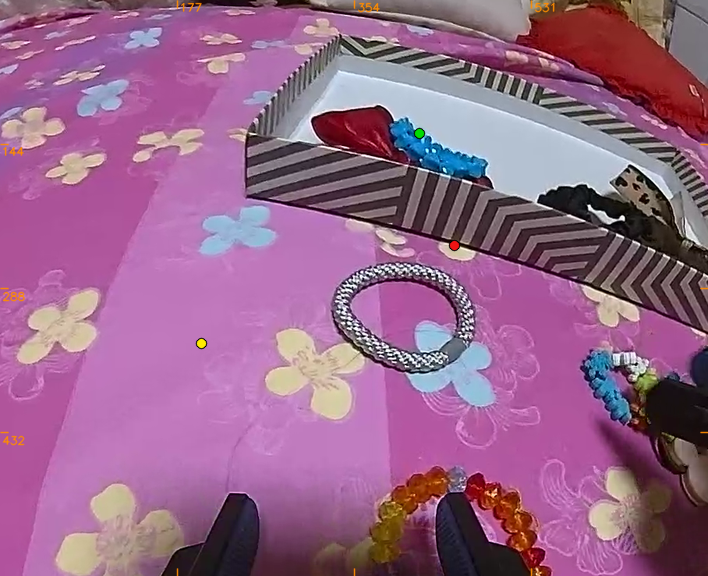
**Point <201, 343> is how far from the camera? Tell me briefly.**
Point <201, 343> sits about 0.173 m away.

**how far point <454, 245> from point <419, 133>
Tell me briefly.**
approx 0.071 m

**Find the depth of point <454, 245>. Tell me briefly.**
That's 0.240 m.

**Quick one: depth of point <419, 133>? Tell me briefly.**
0.260 m from the camera.

